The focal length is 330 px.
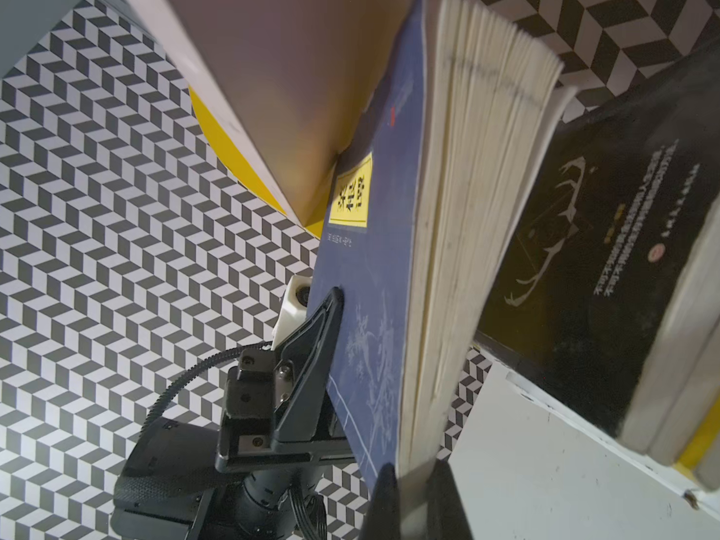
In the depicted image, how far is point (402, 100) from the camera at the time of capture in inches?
3.49

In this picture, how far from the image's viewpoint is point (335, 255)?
0.562ft

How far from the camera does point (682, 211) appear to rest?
0.10 meters

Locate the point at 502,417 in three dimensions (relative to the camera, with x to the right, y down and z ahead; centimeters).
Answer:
(22.0, 21.3, 48.7)

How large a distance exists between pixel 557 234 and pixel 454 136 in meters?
0.12

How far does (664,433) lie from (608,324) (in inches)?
1.34

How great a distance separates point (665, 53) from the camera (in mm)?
231

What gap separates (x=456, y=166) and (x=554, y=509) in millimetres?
434

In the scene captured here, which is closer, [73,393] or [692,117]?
[692,117]

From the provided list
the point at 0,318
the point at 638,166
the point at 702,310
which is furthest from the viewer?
the point at 0,318

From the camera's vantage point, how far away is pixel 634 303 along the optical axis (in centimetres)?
10.3

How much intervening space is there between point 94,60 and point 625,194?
70.7 centimetres

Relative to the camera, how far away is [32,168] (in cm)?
51.1

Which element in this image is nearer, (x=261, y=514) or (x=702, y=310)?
(x=702, y=310)

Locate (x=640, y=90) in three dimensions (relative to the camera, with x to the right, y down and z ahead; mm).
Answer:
(126, -75, 142)

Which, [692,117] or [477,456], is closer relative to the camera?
[692,117]

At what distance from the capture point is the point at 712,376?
3.61 inches

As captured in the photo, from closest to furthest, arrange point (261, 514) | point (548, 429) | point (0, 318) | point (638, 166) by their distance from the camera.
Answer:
point (638, 166) → point (261, 514) → point (548, 429) → point (0, 318)

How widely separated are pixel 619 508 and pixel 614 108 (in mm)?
342

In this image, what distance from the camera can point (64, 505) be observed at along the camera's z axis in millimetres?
487

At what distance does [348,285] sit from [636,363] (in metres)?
0.10

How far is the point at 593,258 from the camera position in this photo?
0.13 metres

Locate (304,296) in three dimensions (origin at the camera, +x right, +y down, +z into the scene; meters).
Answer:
(-0.045, 0.021, 0.279)
